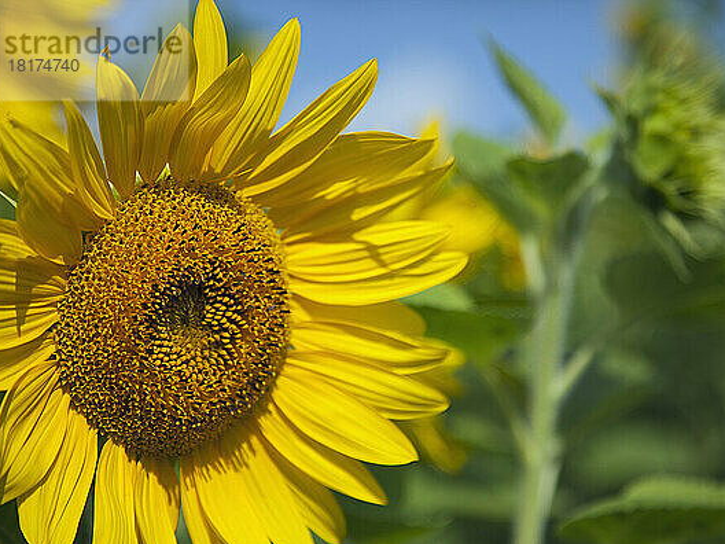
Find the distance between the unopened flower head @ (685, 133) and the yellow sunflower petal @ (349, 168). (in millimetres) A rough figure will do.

196 mm

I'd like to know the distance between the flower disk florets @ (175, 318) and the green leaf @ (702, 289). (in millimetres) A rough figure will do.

285 mm

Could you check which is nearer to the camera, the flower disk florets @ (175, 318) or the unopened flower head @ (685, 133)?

the flower disk florets

